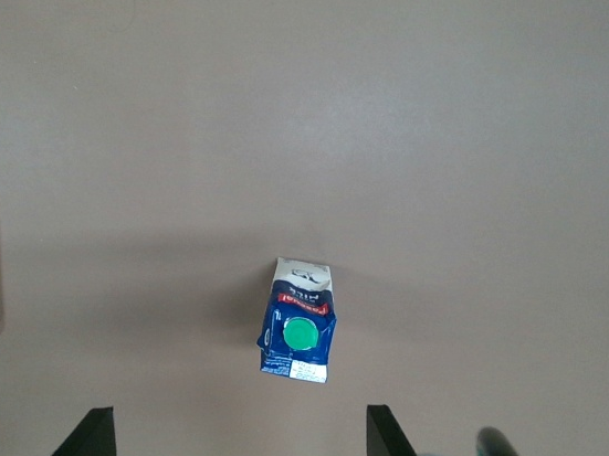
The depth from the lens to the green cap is 16.8 in.
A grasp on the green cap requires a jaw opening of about 1.4 in.
